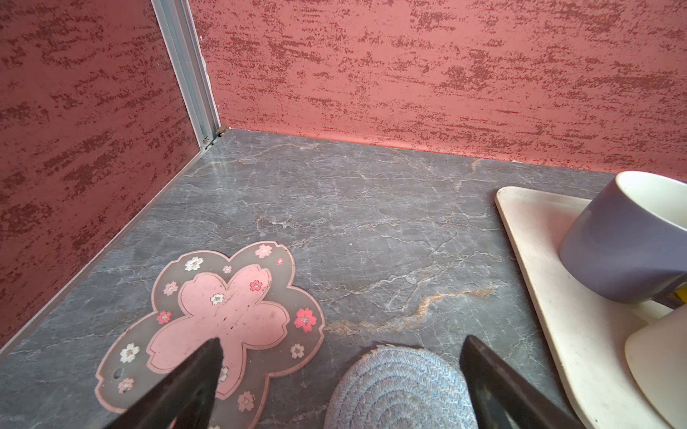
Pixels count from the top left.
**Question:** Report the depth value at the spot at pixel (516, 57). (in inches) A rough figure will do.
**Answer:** 14

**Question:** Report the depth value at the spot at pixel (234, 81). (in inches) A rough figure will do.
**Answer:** 16

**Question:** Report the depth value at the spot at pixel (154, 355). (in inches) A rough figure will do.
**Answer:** 7

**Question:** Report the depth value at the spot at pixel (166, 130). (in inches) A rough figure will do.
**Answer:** 15

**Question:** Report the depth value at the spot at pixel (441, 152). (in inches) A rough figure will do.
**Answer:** 18

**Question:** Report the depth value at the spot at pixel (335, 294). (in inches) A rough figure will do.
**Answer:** 9

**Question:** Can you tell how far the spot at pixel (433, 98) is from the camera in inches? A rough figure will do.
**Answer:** 15

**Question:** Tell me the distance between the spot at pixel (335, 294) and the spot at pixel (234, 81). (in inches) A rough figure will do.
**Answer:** 15

